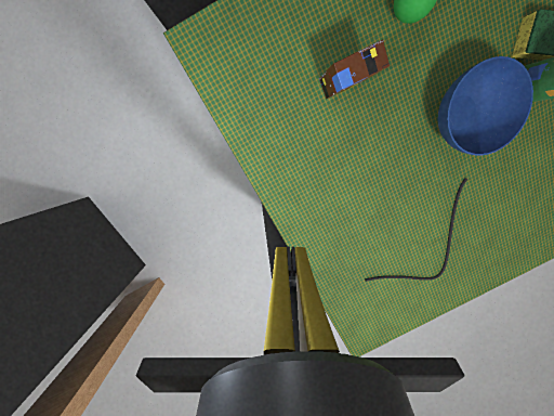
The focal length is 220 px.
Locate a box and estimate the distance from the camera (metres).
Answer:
[354, 69], 0.355 metres

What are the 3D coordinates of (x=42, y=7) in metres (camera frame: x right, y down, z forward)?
(-1.115, -0.955, 1.059)

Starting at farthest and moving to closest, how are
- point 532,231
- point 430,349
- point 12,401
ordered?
point 430,349
point 12,401
point 532,231

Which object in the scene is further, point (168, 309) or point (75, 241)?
point (168, 309)

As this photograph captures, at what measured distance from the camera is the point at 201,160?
1320mm

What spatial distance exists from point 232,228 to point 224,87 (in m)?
1.11

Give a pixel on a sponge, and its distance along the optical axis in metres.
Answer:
[536, 36], 0.423 metres

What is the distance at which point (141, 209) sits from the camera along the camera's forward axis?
1362 millimetres

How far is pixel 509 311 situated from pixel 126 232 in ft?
10.05

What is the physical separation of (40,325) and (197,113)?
1133 mm

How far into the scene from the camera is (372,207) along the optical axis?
0.52m

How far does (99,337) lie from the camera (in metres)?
1.12

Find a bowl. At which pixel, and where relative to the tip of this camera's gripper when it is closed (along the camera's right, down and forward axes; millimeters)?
[486, 106], offset (434, -238, 337)

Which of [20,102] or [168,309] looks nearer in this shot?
[20,102]

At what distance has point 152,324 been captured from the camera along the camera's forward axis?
1.59 meters

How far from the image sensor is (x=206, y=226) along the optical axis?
4.700 feet

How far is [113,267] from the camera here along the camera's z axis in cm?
121.8

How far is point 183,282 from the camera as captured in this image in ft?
4.99

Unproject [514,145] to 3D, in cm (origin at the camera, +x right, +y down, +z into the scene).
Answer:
(54.5, -14.3, 51.1)

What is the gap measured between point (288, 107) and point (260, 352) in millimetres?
1881
